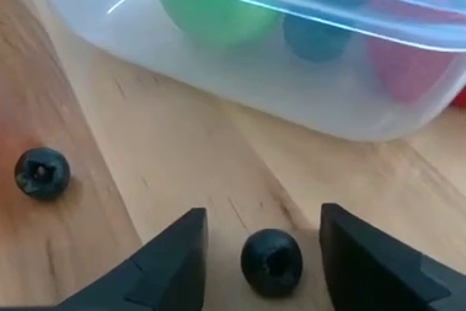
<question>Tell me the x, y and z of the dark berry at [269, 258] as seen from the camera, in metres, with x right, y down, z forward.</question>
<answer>0.010, 0.025, 0.098</answer>
